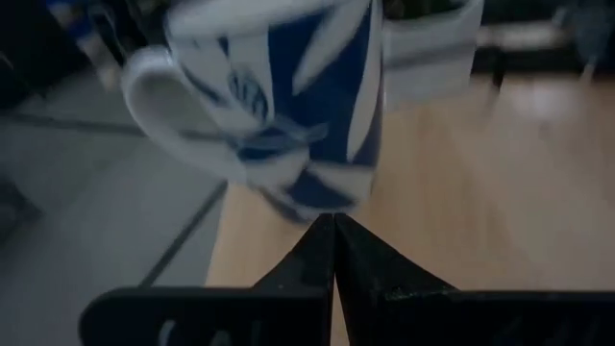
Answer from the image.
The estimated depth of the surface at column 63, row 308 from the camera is 1.3 m.
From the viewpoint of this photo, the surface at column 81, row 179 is 2.1 m away.
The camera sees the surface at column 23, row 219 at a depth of 1.9 m.
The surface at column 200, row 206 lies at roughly 1.7 m from the camera.
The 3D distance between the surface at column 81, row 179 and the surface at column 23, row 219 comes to 0.4 m.
